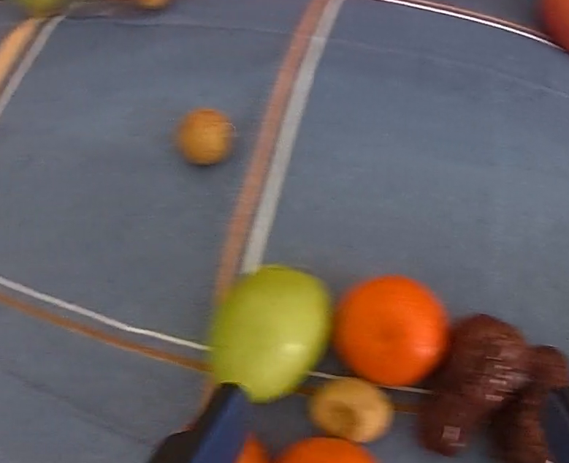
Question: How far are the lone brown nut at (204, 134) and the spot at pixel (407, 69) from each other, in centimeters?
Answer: 11.1

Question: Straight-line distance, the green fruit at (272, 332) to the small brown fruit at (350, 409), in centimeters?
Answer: 3.7

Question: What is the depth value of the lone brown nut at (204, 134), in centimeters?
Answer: 19.4

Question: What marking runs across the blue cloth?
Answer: The cloth is marked with crossing stripes in white and an orange-brown shade.

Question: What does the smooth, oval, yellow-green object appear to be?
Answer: It appears to be a green fruit, such as a lime or a lemon.

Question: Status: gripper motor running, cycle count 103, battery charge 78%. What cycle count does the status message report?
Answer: 103 cycles

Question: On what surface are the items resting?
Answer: The items are resting on a blue cloth.

